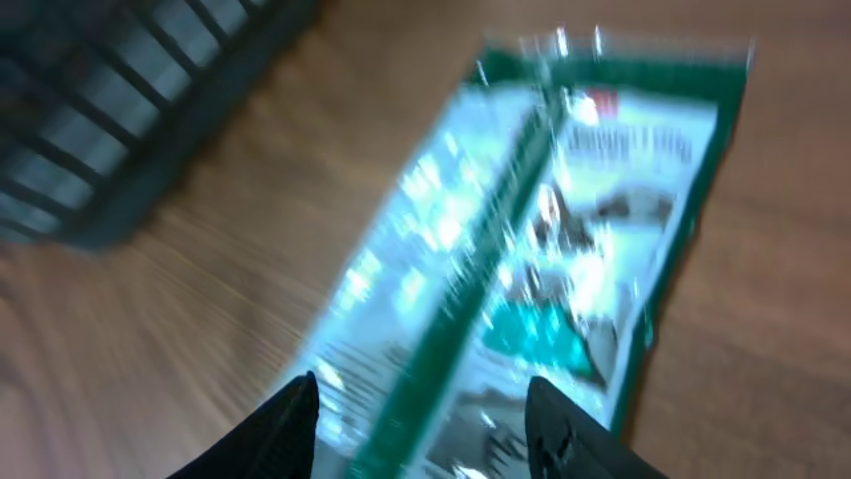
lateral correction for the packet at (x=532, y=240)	right
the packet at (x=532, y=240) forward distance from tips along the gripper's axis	0.097 m
